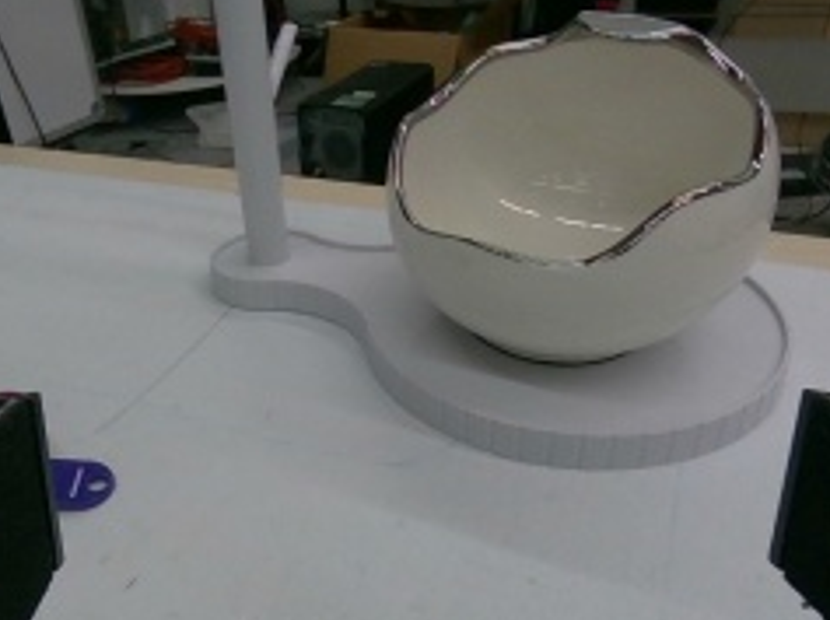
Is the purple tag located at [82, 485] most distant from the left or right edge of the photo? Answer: right
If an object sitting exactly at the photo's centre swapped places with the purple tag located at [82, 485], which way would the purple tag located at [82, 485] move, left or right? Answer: right
